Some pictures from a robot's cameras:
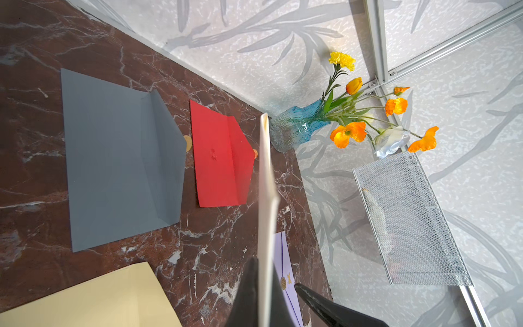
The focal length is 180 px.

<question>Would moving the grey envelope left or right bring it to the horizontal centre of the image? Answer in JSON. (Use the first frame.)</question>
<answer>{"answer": "right"}</answer>
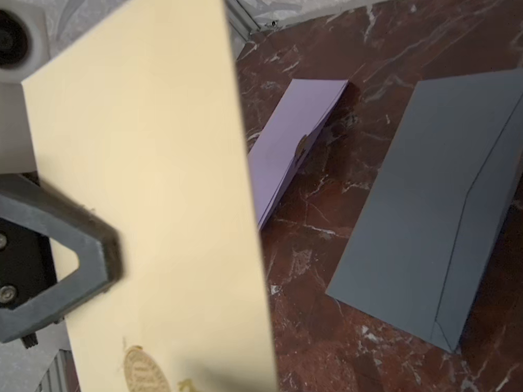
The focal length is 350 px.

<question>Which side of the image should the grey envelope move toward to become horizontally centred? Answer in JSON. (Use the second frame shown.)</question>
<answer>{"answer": "left"}</answer>
